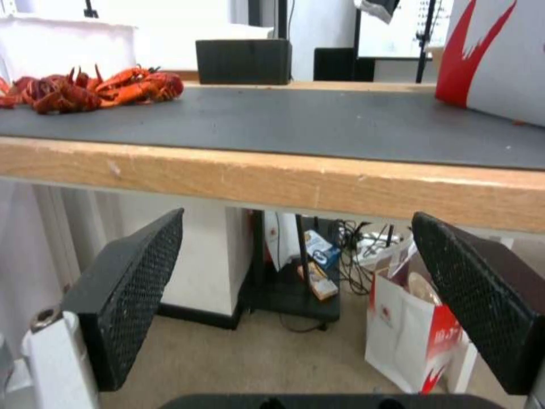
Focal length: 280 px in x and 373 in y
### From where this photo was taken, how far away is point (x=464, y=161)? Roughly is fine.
175 mm

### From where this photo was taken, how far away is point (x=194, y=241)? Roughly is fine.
1063 mm

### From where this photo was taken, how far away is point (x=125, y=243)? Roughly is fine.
92 mm

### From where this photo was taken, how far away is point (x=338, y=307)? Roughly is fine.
1128 mm

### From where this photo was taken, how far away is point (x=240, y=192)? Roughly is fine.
189 mm

